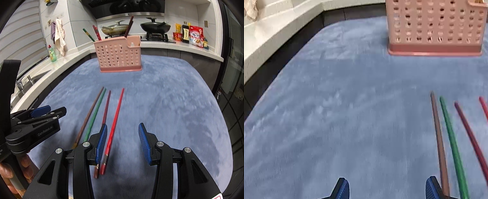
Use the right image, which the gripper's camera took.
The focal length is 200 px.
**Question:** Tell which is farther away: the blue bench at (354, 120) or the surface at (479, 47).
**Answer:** The surface at (479, 47).

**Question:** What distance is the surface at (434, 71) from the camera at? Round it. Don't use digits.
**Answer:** Twelve inches.

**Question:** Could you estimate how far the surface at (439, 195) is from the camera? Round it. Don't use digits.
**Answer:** Three inches.

